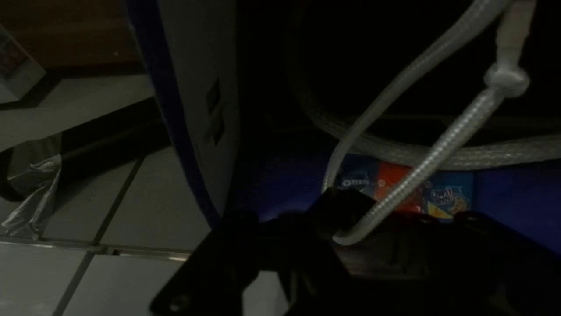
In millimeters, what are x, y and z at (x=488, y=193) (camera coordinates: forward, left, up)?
(188, -121, -20)

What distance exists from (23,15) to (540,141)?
1.682 ft

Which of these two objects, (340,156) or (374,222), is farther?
(340,156)

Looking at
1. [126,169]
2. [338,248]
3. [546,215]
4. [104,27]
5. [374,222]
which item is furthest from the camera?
[104,27]

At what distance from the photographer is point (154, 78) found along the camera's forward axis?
0.109 metres

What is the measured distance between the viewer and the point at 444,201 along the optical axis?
0.191 meters

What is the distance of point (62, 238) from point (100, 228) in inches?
1.34

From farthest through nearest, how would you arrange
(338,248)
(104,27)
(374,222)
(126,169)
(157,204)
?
(104,27) → (126,169) → (157,204) → (338,248) → (374,222)

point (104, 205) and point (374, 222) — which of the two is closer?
point (374, 222)

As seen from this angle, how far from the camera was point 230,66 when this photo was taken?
181mm

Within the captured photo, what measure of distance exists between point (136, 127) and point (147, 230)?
0.102 metres

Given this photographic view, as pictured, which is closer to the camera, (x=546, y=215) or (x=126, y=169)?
(x=546, y=215)

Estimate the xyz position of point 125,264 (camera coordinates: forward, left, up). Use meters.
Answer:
(0.250, 0.122, -0.082)

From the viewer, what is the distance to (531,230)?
7.03 inches

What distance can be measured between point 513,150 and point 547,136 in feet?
0.060

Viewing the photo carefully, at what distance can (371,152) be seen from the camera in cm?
20.8

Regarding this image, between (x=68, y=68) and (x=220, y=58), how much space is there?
0.372 m

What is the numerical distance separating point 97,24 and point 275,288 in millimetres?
355

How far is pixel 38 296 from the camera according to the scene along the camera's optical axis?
0.246 metres

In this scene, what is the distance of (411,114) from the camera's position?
0.214 m

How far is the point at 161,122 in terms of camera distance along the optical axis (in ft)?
1.025

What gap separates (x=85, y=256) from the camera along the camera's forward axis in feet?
0.855

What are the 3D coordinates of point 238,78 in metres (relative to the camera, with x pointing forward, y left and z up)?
(0.198, 0.027, 0.050)
